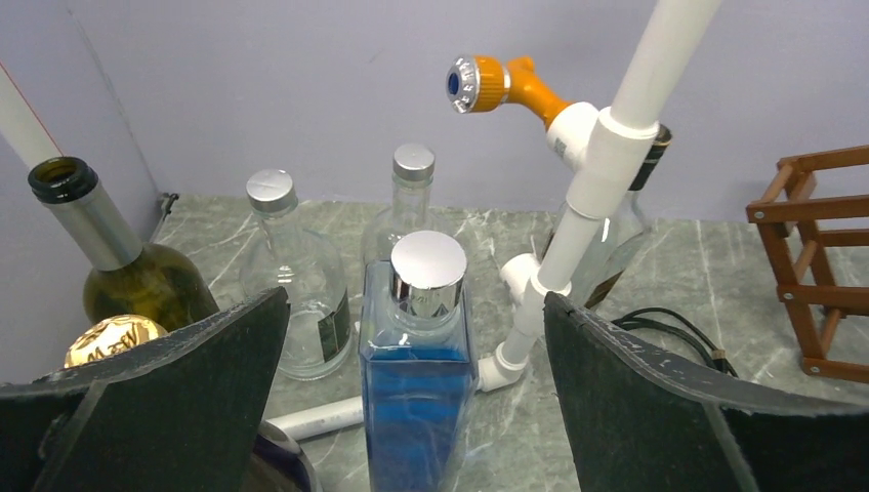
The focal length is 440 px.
Suppose the image is rotated 180 degrees. Which of the bottle at column 417, row 358 or the cap at column 429, row 260 would end up nearer the top edge?
the bottle

To drag a selection box from the center of the bottle at column 417, row 358 to the center of the cap at column 429, row 260 in top-origin pixel coordinates, would the y displacement be negative or positive?
negative

